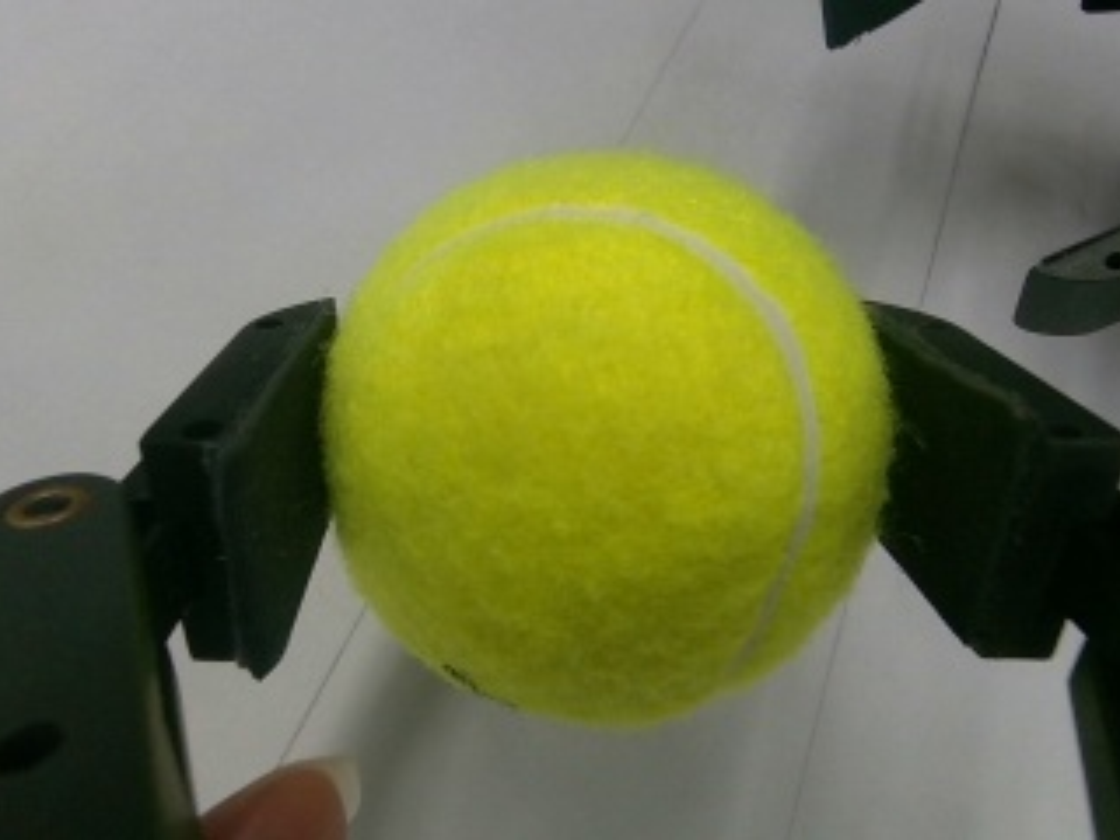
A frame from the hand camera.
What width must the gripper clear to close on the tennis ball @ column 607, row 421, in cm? Measured across, the tennis ball @ column 607, row 421 comes to 6.5 cm.
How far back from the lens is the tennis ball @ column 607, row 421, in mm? The camera sees the tennis ball @ column 607, row 421 at a depth of 74 mm.
